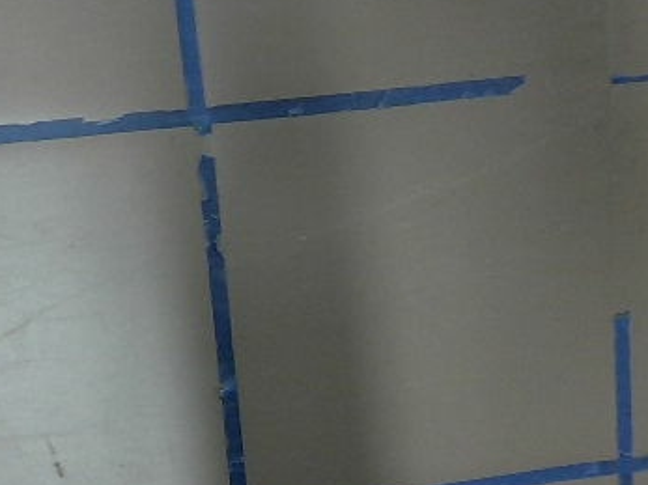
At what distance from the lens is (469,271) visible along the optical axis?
520 mm

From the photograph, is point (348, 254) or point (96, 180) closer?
point (96, 180)

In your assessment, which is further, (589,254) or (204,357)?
(589,254)

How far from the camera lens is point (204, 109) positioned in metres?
0.471

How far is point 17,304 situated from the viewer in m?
0.466

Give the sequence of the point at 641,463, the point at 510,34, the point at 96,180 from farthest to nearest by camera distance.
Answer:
the point at 641,463
the point at 510,34
the point at 96,180

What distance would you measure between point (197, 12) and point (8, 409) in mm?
246

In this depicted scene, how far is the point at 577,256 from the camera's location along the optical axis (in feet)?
1.748

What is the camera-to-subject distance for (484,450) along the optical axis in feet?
1.773

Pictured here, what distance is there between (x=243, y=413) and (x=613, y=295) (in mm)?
232

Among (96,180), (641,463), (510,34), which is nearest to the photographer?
(96,180)

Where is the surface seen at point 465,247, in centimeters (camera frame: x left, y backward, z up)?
(-8.2, -51.7, -0.3)

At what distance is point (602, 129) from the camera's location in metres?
0.523

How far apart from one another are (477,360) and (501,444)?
5.6 centimetres

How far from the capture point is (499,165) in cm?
51.3

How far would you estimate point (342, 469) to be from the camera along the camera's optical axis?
523 millimetres

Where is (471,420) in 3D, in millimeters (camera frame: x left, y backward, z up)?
(-88, -535, -107)

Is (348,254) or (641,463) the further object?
(641,463)

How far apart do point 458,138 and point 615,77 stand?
0.098m

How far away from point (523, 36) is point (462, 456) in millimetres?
250

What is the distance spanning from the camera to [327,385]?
1.681ft

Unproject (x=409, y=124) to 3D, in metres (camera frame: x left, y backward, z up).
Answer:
(-0.048, -0.498, 0.067)

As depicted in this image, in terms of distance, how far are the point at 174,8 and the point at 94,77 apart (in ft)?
0.187
